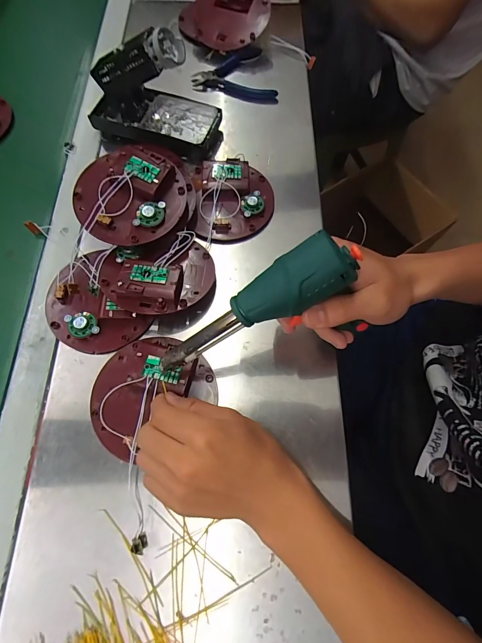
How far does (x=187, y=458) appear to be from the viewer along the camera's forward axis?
0.772 feet

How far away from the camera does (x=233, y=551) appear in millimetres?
278

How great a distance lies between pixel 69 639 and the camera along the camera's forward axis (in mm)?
255

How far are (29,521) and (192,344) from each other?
219 millimetres

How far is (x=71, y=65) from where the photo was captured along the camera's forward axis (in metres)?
1.389

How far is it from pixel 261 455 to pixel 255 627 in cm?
14.3

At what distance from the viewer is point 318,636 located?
0.258 m

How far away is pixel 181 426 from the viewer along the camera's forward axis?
0.807 ft

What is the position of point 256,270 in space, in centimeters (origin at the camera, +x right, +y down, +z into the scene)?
(1.8, -6.1, 38.2)

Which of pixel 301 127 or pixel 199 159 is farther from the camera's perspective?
pixel 301 127

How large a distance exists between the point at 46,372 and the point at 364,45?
0.909m

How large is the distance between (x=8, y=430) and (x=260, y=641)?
288 millimetres

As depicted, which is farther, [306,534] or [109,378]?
[109,378]

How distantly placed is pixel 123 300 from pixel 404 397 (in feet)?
1.324

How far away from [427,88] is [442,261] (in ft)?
2.305

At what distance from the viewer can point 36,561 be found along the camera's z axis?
0.906 feet

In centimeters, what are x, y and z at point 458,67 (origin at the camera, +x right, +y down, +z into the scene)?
(47.8, -55.9, 70.8)

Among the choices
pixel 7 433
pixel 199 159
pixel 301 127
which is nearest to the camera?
pixel 7 433

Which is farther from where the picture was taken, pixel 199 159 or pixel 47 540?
pixel 199 159

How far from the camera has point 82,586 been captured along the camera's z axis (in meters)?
0.269

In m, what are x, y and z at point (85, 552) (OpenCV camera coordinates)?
(-0.133, 0.198, 0.276)

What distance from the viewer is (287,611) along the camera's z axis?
0.868 feet

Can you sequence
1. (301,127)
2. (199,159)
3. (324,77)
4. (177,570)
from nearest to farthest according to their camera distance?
(177,570), (199,159), (301,127), (324,77)
